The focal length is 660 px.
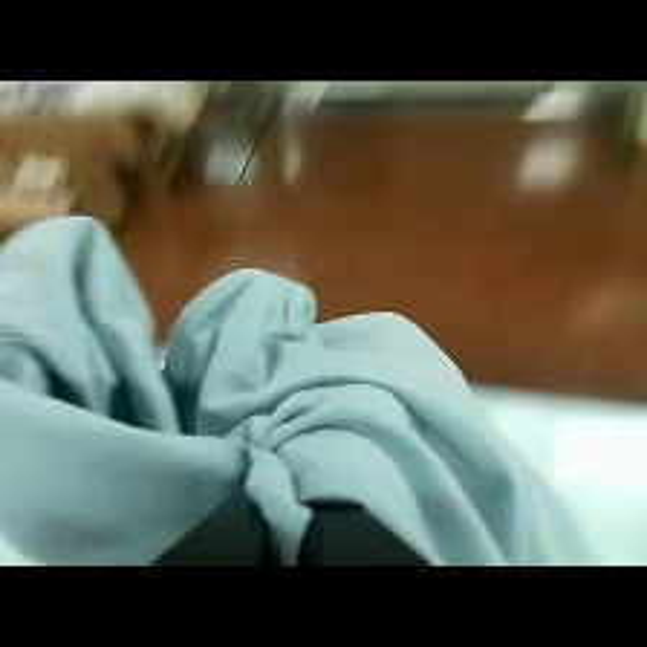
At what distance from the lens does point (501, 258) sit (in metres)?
0.87

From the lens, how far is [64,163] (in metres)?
1.14

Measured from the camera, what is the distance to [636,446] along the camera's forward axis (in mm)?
644

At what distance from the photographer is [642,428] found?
65.5cm

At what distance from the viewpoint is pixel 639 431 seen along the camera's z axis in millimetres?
654
